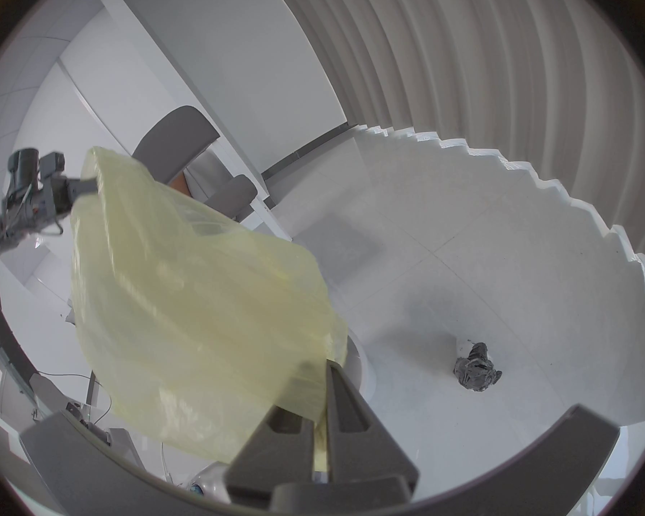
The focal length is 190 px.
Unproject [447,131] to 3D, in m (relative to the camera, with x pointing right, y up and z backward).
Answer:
(0.762, 0.775, -0.892)

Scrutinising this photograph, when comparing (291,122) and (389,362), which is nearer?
(389,362)

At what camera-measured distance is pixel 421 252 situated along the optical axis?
0.618 metres

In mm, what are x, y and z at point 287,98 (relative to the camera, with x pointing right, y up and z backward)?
(-330, 1542, -1474)

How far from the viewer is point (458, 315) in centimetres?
44.5

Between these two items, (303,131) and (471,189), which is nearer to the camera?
(471,189)

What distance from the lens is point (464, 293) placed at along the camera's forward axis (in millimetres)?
472

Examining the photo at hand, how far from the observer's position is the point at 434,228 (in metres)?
0.653

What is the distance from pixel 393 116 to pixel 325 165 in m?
0.671

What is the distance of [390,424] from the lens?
1.165 ft

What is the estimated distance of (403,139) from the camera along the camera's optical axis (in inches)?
47.65

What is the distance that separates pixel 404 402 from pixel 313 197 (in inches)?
45.09

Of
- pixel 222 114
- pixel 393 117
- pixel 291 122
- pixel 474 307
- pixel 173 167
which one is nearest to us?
pixel 474 307

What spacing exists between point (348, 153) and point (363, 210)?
2.709ft

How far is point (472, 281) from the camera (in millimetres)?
478

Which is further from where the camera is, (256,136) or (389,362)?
(256,136)

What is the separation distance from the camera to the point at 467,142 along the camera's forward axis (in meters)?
0.798

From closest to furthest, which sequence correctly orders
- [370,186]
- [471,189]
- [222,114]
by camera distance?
[471,189] → [370,186] → [222,114]

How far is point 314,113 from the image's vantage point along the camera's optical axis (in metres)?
1.646

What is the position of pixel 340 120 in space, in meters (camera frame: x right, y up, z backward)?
(0.198, 1.491, -1.763)

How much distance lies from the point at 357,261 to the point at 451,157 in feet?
2.750

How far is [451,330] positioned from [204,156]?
5.224 ft

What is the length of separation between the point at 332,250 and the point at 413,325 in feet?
1.495
